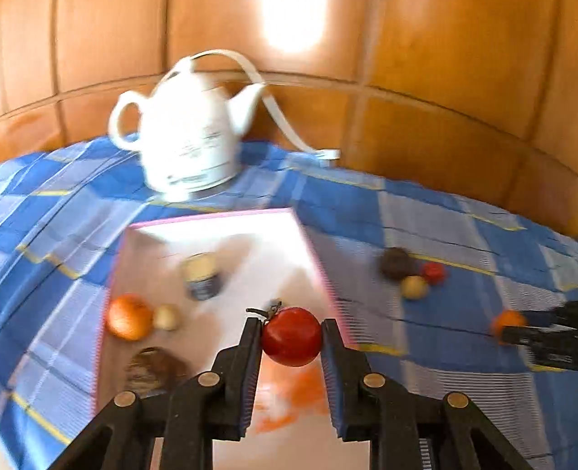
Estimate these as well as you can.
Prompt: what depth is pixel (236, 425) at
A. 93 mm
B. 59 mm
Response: B

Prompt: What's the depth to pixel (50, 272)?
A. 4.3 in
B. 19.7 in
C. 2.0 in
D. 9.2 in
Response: D

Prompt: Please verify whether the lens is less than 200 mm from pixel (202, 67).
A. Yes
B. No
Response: B

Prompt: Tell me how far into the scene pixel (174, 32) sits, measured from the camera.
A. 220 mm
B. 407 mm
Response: B

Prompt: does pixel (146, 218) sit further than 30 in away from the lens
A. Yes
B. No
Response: B

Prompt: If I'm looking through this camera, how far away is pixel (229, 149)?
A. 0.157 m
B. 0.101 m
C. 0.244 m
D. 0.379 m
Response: D

